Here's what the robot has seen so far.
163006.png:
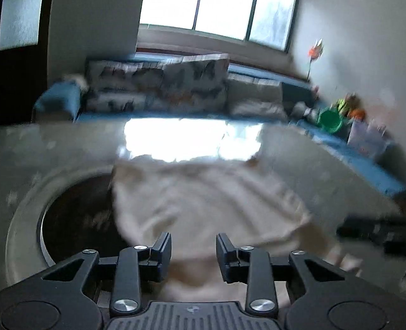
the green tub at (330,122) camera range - 2081 mm
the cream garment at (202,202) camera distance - 342 mm
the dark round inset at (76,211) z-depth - 283 mm
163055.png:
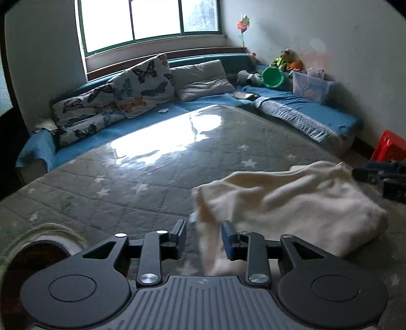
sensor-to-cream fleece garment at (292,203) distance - 228 mm
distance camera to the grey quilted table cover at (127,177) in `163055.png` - 323 mm
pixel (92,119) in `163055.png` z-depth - 1284 mm
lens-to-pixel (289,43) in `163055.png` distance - 1603 mm
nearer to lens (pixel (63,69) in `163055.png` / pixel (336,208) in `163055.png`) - Pixel (336,208) in `163055.png`
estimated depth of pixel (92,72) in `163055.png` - 1500 mm
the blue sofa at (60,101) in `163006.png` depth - 1083 mm
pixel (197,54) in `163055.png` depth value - 1988 mm
